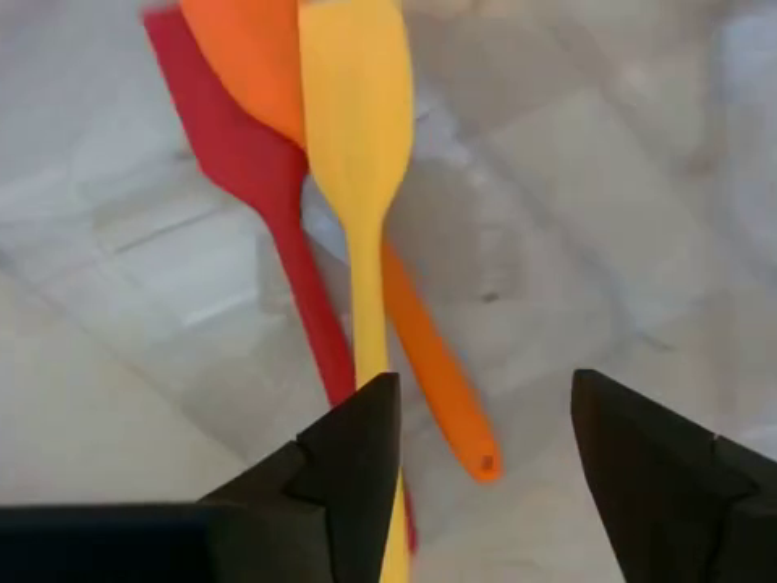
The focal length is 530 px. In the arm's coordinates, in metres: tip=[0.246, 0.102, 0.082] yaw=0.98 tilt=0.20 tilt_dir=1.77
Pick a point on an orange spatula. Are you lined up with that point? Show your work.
Orange spatula: pixel (429, 373)
Spot straight below the gripper: (429, 302)
Error right in the image ≈ 0.000 m
Error up in the image ≈ -0.024 m
Image right, in the arm's axes = (cos(yaw), sin(yaw)) = (cos(0.98), sin(0.98)) = (0.557, 0.830)
Image up, in the arm's axes = (-sin(yaw), cos(yaw)) = (-0.830, 0.557)
Move = error right × image right + error up × image up = 0.000 × (0.557, 0.830) + (-0.024) × (-0.830, 0.557) = (0.020, -0.013) m
Target = tip + move = (0.246, 0.102) + (0.020, -0.013) = (0.266, 0.089) m
Length of the move = √(0.020² + (-0.013)²) = 0.024 m
Lined up (within 0.02 m)? 0.024 ≥ 0.02, so no
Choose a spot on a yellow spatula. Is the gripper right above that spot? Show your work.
Yellow spatula: pixel (353, 154)
Spot straight below the gripper: (429, 302)
Error right in the image ≈ -0.024 m
Error up in the image ≈ 0.050 m
Image right, in the arm's axes = (cos(yaw), sin(yaw)) = (cos(0.98), sin(0.98)) = (0.557, 0.830)
Image up, in the arm's axes = (-sin(yaw), cos(yaw)) = (-0.830, 0.557)
Move = error right × image right + error up × image up = -0.024 × (0.557, 0.830) + 0.050 × (-0.830, 0.557) = (-0.055, 0.008) m
Target = tip + move = (0.246, 0.102) + (-0.055, 0.008) = (0.191, 0.110) m
Length of the move = √((-0.055)² + 0.008²) = 0.056 m
Lined up (within 0.02 m)? 0.056 ≥ 0.02, so no
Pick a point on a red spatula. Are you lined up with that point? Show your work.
Red spatula: pixel (259, 178)
Spot straight below the gripper: (429, 302)
Error right in the image ≈ -0.056 m
Error up in the image ≈ 0.044 m
Image right, in the arm's axes = (cos(yaw), sin(yaw)) = (cos(0.98), sin(0.98)) = (0.557, 0.830)
Image up, in the arm's axes = (-sin(yaw), cos(yaw)) = (-0.830, 0.557)
Move = error right × image right + error up × image up = -0.056 × (0.557, 0.830) + 0.044 × (-0.830, 0.557) = (-0.068, -0.022) m
Target = tip + move = (0.246, 0.102) + (-0.068, -0.022) = (0.178, 0.080) m
Length of the move = √((-0.068)² + (-0.022)²) = 0.071 m
Lined up (within 0.02 m)? 0.071 ≥ 0.02, so no
